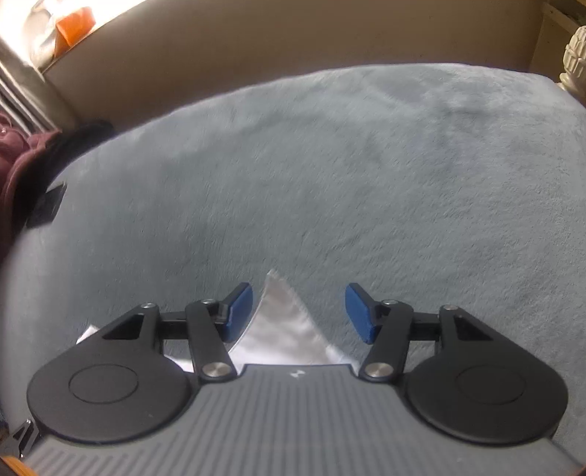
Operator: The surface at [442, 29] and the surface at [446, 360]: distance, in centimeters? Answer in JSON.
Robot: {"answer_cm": 107.1}
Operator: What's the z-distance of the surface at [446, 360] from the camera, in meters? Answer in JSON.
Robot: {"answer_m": 0.058}
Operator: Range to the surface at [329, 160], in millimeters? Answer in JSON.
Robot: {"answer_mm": 259}
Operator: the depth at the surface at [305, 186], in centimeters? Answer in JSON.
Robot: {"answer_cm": 25.0}
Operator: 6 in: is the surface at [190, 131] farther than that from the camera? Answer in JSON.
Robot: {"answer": true}
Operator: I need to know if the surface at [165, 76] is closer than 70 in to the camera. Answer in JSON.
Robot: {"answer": true}
